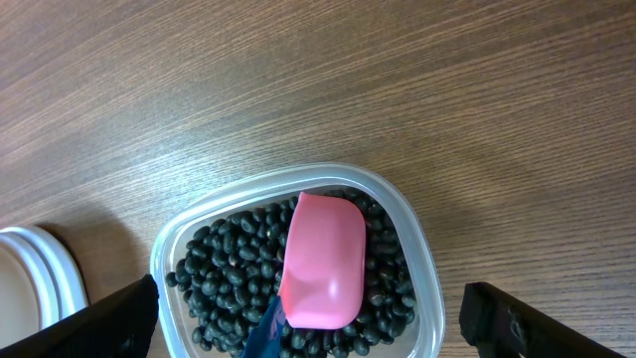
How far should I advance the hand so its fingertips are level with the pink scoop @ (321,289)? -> Still 4.7 centimetres.
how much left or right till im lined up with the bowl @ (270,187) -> Probably 2.4 centimetres left.
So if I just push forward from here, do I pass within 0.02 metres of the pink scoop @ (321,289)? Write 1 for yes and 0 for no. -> 0
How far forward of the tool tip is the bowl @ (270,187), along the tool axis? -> Close to 8.4 centimetres.
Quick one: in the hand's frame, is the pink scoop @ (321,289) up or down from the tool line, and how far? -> It's 4.3 centimetres down in the gripper's frame.
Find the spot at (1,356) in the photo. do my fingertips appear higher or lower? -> In the photo, the fingertips appear higher than the spot at (1,356).
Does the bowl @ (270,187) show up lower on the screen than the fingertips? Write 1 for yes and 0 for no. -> 0.
